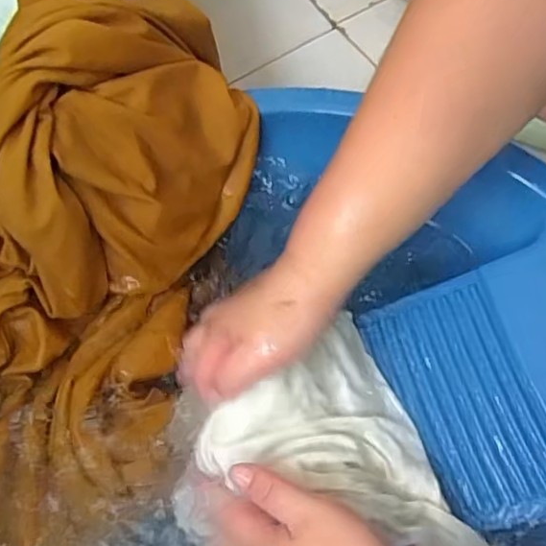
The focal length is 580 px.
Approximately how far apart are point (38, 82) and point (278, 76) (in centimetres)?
36.9

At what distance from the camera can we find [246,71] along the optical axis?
65.6 cm

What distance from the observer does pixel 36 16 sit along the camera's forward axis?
0.360 meters

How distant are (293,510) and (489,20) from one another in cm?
25.5

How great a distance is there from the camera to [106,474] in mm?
355

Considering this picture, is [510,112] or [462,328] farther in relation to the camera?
[462,328]

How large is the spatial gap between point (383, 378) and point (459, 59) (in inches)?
8.07

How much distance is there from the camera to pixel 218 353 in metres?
0.349

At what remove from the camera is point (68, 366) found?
382 millimetres

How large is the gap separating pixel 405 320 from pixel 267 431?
5.02 inches

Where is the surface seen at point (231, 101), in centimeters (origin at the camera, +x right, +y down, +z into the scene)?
(-2.9, -11.9, 40.7)

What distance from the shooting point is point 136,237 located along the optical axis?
38.0 cm

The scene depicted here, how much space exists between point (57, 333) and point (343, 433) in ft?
0.661

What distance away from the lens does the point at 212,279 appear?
0.431m

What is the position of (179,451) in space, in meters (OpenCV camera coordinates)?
(-0.060, 0.116, 0.371)

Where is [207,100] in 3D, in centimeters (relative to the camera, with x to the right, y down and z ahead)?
(-4.5, -11.7, 39.6)

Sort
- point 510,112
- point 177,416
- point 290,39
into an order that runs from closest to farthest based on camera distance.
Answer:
point 510,112
point 177,416
point 290,39

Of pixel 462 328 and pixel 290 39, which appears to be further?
pixel 290 39

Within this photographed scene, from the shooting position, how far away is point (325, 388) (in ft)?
1.226

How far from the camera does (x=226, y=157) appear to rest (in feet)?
1.348

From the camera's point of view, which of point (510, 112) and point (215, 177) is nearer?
point (510, 112)

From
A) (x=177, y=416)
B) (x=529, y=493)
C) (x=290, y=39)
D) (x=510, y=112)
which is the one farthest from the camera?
(x=290, y=39)

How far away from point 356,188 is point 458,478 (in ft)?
0.627
